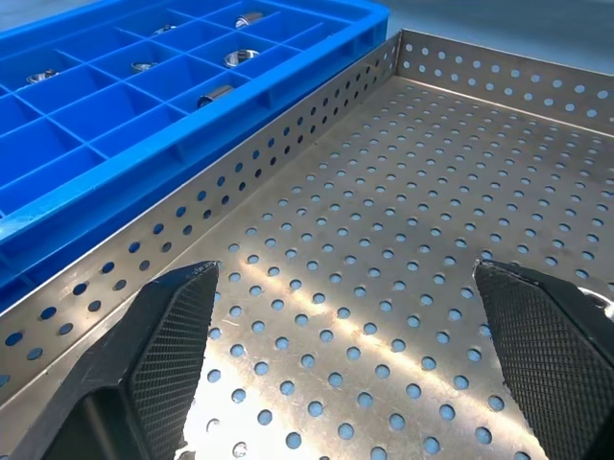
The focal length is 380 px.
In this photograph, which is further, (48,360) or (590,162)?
(590,162)

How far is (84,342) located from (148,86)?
209 mm

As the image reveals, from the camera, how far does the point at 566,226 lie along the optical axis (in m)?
0.24

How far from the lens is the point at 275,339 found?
0.20 meters

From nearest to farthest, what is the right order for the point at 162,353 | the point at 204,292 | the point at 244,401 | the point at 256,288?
the point at 162,353
the point at 204,292
the point at 244,401
the point at 256,288

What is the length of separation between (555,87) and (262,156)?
0.25 m

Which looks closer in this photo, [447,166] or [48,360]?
[48,360]

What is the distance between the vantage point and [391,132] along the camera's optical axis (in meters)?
0.32

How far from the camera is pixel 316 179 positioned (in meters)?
0.28

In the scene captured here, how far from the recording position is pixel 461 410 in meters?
0.17

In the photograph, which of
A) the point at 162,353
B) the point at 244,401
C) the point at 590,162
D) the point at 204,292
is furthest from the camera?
the point at 590,162

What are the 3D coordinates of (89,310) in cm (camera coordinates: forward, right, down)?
(19.8, -11.1, 4.3)

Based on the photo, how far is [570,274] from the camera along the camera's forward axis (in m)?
0.21

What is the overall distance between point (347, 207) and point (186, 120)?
117 millimetres

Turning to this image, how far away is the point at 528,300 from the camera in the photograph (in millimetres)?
79

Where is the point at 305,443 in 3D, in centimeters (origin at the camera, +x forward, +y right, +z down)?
(16.5, 0.2, 9.4)

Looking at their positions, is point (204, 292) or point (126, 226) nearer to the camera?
point (204, 292)

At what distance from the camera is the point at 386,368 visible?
186 mm

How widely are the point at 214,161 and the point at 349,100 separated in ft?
0.47

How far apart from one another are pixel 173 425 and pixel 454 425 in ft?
0.47

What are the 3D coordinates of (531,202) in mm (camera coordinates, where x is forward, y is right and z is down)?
(254, 156, -17)

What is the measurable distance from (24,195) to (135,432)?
22.4cm

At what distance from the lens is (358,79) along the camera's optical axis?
323mm
